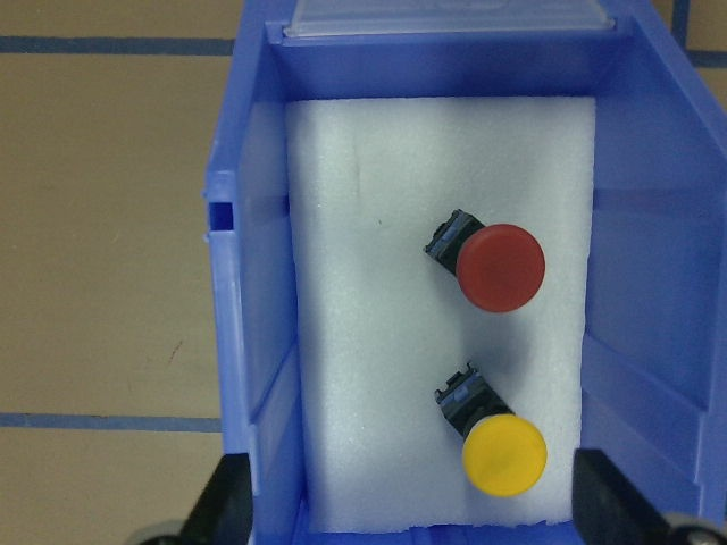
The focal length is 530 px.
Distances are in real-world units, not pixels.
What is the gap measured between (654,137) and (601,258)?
0.073 meters

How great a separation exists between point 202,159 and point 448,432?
0.731 feet

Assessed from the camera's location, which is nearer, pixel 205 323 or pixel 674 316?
pixel 674 316

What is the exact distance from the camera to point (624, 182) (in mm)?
265

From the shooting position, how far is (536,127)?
11.54 inches

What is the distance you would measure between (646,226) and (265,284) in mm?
179

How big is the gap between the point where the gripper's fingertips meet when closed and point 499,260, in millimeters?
101

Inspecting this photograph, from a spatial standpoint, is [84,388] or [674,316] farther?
[84,388]

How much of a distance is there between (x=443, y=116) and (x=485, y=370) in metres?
0.149

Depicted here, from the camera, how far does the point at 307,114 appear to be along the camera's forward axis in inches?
11.58

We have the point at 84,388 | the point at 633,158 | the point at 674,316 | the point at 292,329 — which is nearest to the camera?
the point at 674,316

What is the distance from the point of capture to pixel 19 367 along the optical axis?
0.341 metres

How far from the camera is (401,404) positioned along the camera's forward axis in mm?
316

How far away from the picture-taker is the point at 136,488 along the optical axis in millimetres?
355

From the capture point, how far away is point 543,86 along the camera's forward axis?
0.942 ft

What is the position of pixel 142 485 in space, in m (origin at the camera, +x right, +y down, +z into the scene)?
(-0.151, 0.142, 0.355)

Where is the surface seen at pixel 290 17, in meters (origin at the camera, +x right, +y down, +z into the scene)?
(-0.036, -0.123, 0.251)

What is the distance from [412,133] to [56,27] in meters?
0.220

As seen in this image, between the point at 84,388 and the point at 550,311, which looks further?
the point at 84,388

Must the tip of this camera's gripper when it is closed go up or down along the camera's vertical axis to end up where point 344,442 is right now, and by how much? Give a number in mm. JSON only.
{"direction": "down", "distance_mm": 44}

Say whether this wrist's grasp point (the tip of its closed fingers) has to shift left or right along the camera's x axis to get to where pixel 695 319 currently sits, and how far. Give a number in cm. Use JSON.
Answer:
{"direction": "right", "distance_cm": 11.9}

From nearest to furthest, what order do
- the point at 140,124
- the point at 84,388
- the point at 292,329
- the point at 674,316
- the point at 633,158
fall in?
the point at 674,316, the point at 633,158, the point at 292,329, the point at 140,124, the point at 84,388

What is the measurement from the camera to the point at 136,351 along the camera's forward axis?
34.0 cm

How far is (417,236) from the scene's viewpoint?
0.301 meters

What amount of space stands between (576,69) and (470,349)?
0.163 meters

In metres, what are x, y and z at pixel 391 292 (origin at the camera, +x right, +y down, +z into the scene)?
(0.014, 0.010, 0.306)

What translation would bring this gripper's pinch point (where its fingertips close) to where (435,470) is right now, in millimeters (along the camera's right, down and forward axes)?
(30, 62, 162)
